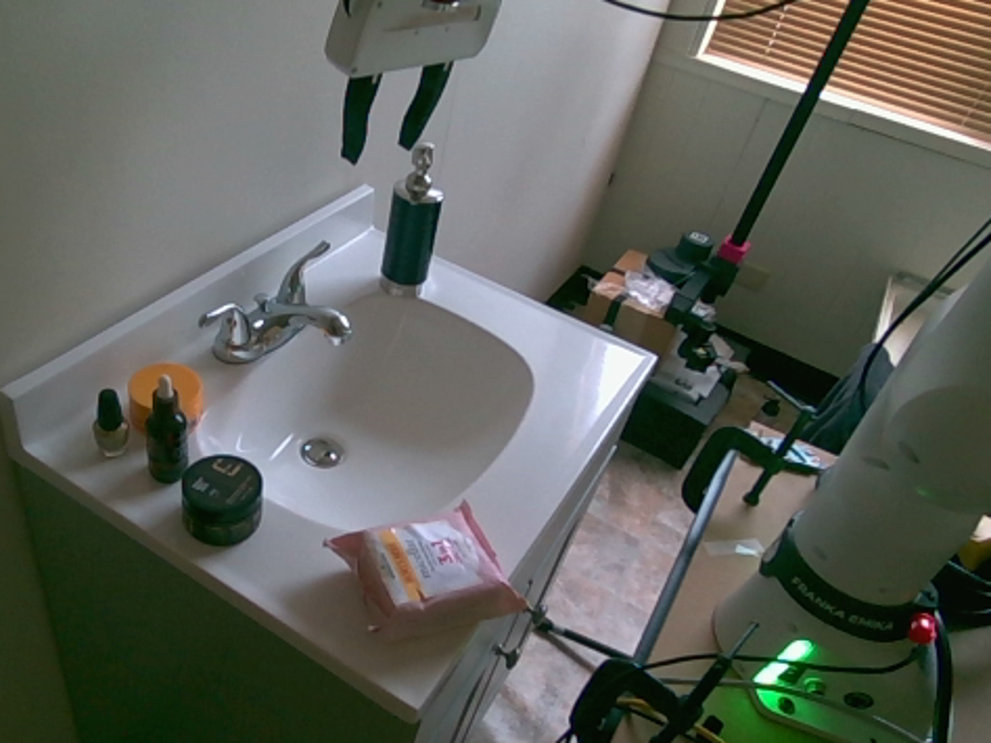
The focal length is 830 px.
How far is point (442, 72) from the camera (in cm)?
82.2
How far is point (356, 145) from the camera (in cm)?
80.3
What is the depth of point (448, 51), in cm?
79.4
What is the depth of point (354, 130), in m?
0.795
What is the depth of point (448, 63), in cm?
82.0
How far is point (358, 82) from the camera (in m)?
0.757
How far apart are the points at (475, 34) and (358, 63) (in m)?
0.165
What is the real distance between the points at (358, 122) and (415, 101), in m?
0.095
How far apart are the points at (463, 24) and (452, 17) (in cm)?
1.8
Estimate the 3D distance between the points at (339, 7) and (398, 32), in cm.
5.8
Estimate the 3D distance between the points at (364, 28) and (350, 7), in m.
0.020
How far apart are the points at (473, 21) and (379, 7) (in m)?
0.148
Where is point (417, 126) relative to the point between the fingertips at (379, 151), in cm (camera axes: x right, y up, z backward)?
3.9, 2.8, -0.6
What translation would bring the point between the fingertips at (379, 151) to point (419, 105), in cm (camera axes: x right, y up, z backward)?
4.1, 4.5, 0.6
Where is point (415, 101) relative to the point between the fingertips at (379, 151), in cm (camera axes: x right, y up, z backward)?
3.6, 5.0, 0.5
